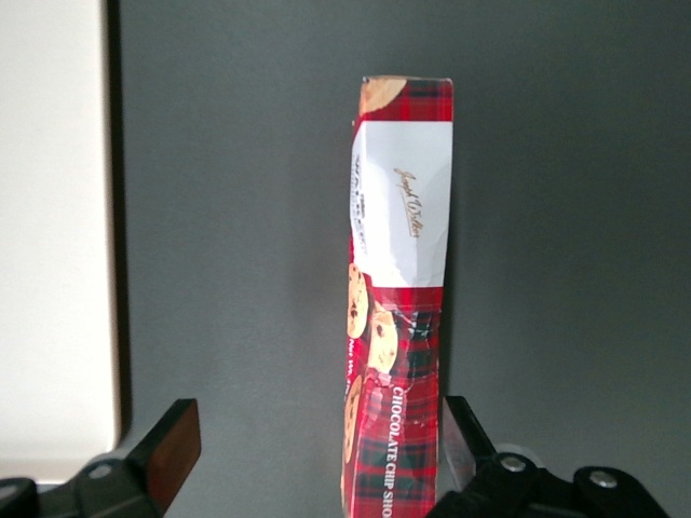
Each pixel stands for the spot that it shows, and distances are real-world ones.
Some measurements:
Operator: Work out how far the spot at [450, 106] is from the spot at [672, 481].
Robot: ~0.287 metres
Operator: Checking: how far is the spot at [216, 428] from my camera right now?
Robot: ~0.278 metres
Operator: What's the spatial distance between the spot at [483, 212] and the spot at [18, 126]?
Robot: ~0.298 metres
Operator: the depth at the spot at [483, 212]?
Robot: ~0.265 metres
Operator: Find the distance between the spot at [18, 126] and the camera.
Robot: ~0.262 metres
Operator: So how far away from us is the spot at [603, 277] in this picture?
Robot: ~0.267 metres
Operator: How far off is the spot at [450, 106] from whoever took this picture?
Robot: ~0.181 metres
